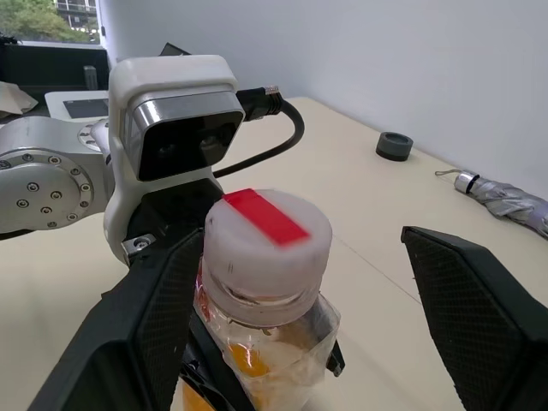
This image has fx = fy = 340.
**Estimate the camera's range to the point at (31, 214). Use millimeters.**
About 200 millimeters.

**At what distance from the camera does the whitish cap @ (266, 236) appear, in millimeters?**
About 102 millimeters.

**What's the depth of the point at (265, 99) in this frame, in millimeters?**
About 162 millimeters.

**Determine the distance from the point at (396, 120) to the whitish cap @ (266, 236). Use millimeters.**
About 728 millimeters.

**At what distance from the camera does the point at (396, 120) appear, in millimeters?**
About 743 millimeters.

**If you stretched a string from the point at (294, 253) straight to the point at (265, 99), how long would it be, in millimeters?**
About 92 millimeters.

